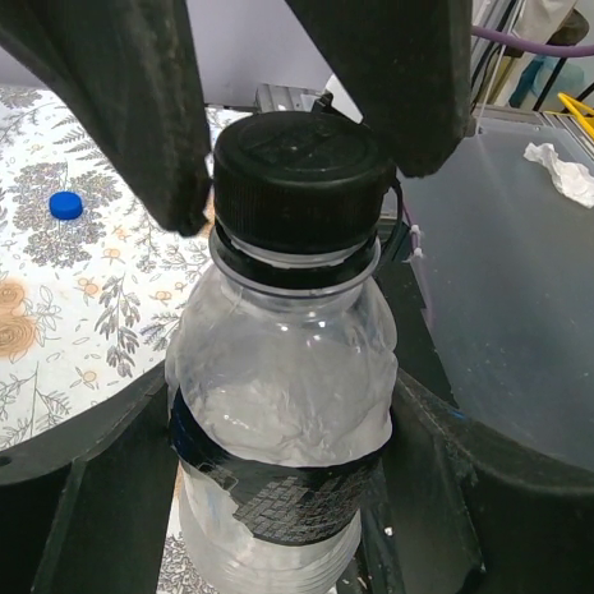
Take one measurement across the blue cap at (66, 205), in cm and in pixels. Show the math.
Real size ≈ 3.0 cm
Edges: (49, 205), (82, 205)
Size in the image = 82 - 49 = 33 px
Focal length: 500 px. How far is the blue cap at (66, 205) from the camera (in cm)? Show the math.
Depth = focal length * real size / size in the image = 500 * 3.0 / 33 = 45.5 cm
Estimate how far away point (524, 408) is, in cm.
45.6
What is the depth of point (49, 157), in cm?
53.5
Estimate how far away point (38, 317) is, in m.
0.409
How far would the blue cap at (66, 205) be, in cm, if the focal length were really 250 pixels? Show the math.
Depth = focal length * real size / size in the image = 250 * 3.0 / 33 = 22.7 cm
